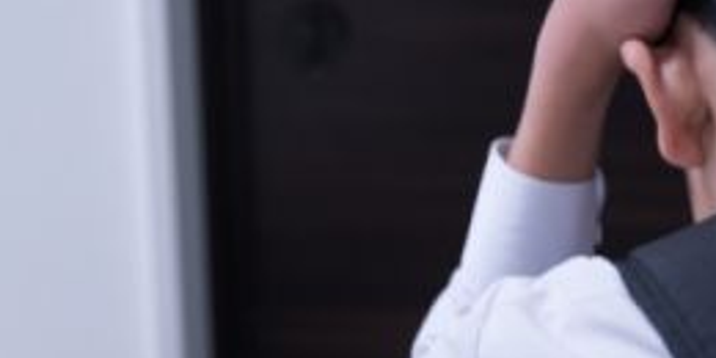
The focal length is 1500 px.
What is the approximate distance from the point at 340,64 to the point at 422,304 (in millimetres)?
292

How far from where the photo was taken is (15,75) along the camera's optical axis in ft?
5.23

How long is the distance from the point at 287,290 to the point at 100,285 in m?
0.20

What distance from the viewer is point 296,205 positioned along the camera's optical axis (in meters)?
1.68

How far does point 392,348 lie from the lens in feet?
5.65

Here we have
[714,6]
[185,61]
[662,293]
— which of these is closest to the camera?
[662,293]

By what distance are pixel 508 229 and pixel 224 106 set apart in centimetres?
84

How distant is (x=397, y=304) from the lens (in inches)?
67.1

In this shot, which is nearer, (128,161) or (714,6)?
(714,6)

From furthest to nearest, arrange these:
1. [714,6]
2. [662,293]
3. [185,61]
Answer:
1. [185,61]
2. [714,6]
3. [662,293]

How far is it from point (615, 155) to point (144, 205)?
0.50 meters

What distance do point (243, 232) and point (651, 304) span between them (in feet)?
3.79

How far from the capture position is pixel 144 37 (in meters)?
1.53

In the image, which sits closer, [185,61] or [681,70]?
[681,70]

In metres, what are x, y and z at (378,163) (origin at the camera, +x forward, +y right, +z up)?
(1.65, 0.02, 0.02)

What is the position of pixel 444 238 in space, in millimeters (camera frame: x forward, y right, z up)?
(1661, 96, -65)

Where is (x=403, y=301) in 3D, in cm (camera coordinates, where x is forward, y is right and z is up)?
(170, 5, -14)

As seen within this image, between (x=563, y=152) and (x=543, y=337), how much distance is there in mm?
253

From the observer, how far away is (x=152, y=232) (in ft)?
5.28

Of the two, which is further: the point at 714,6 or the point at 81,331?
the point at 81,331

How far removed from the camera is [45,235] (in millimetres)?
1650

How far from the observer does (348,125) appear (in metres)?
1.64

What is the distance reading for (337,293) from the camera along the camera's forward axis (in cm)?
171
